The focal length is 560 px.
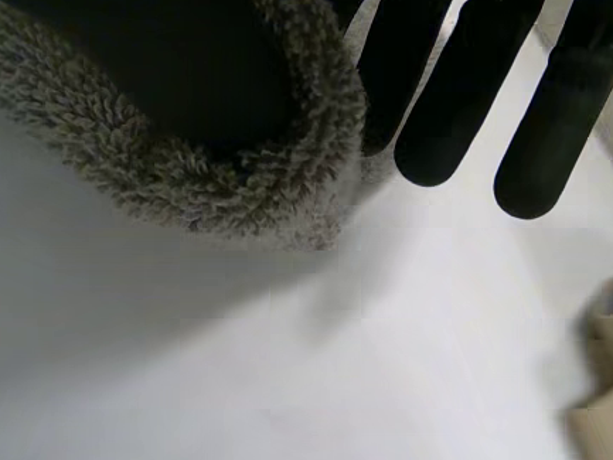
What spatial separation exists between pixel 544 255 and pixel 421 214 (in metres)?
0.12

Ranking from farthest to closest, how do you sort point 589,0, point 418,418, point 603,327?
point 603,327 > point 418,418 > point 589,0

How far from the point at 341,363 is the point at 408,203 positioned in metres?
0.09

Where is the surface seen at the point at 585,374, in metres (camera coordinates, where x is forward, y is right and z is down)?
(0.289, 0.149, 0.077)

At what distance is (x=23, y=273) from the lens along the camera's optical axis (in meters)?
0.12

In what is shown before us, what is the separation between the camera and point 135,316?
135mm

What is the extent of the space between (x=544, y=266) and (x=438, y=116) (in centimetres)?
22.3

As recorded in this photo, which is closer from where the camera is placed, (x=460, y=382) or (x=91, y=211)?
(x=91, y=211)

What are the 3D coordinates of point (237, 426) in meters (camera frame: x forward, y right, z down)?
(0.140, -0.017, 0.048)

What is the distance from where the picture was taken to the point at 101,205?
0.14 metres

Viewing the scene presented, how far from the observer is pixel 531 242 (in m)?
0.32

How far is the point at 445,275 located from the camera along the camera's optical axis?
23.6 cm

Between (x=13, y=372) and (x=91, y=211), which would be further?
(x=91, y=211)

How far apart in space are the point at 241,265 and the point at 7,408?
69 millimetres

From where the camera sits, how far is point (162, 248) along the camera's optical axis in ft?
0.49

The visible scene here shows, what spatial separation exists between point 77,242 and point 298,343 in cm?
6.6

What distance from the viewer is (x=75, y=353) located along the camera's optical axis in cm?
12.3

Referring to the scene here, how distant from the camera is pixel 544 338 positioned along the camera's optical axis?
27.5cm

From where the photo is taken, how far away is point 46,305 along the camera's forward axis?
0.12 m

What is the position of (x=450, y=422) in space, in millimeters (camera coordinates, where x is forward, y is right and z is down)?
(197, 51, 68)

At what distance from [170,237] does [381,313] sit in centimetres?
8.2

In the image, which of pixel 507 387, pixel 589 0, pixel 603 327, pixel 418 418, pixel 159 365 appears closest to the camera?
pixel 589 0

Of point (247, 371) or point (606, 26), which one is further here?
point (247, 371)
